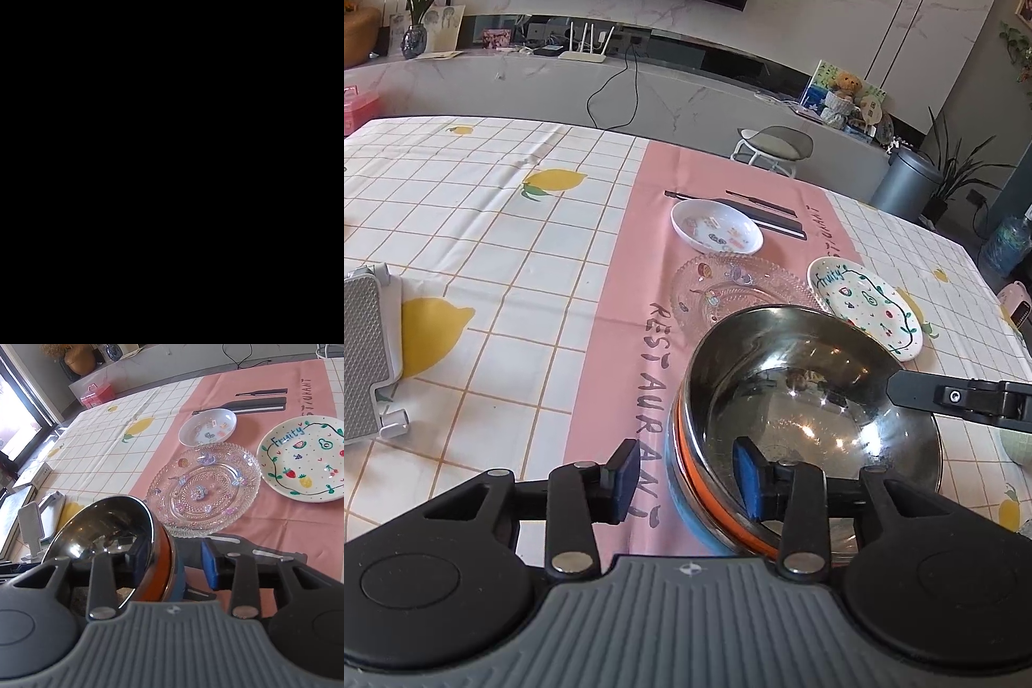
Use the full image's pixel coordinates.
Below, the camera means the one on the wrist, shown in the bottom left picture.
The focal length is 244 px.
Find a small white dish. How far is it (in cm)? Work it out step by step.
Position in the image: (207, 427)
Opposite edges: (178, 433), (237, 422)
Apparent size = sqrt((237 - 178)^2 + (433 - 422)^2) = 60 px
True size ≈ 9.5 cm
Distance from the camera = focal length * true size / apparent size = 244 * 9.5 / 60 = 38.6 cm
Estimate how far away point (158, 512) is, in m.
0.300
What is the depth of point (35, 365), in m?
2.072
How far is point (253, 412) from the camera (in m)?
0.363
